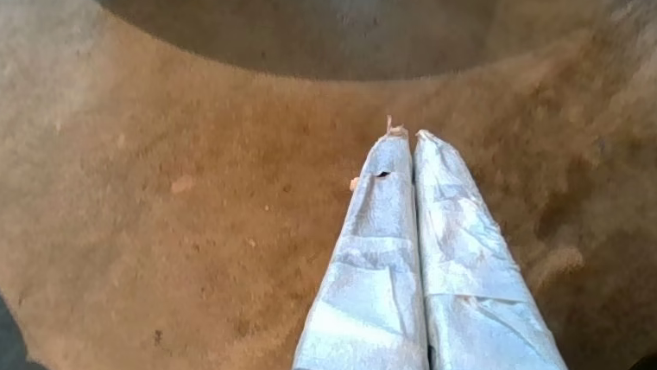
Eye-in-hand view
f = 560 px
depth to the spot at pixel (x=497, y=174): 65 cm.
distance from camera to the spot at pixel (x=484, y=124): 66 cm.
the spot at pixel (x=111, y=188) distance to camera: 68 cm.
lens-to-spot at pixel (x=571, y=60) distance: 66 cm.
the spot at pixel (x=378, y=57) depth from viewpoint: 68 cm.
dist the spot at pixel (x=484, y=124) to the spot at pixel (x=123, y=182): 44 cm.
